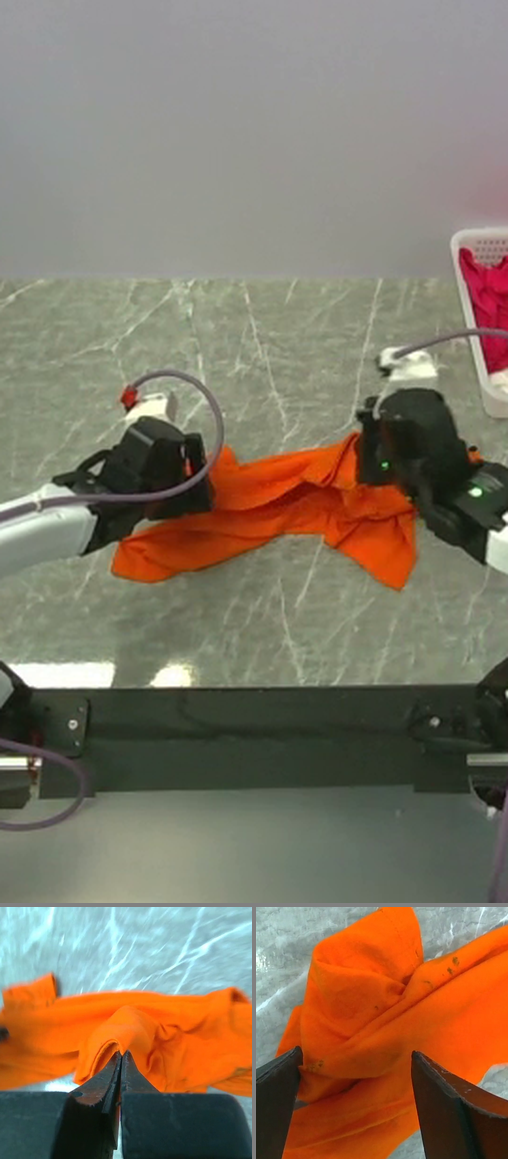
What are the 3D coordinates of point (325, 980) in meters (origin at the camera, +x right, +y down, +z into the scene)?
(-0.035, -0.032, 0.155)

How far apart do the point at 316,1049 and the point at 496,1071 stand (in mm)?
182

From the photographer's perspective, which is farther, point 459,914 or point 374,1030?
point 459,914

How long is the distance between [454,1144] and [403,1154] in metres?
0.167

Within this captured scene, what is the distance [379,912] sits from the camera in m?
0.174

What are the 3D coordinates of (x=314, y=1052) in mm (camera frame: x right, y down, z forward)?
(-42, 12, 156)

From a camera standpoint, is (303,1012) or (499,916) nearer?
(303,1012)

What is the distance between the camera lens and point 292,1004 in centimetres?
17.4

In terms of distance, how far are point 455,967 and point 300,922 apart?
0.109 m

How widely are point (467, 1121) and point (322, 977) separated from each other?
0.118 m

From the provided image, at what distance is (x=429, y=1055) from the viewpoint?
18.6cm

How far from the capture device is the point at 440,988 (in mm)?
166

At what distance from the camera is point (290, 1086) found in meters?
0.126

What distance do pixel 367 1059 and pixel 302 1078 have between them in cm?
4.1

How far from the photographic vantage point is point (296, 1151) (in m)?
0.161

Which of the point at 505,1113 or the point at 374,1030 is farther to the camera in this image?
the point at 374,1030

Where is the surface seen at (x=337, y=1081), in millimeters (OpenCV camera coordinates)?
(-28, 30, 158)

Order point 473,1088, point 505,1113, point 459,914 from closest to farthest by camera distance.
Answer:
1. point 505,1113
2. point 473,1088
3. point 459,914

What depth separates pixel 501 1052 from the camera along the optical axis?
225 millimetres

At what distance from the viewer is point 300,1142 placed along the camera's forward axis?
0.155 meters

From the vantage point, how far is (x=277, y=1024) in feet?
0.565

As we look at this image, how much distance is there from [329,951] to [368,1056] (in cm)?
7.1

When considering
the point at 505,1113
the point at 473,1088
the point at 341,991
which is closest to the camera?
the point at 505,1113
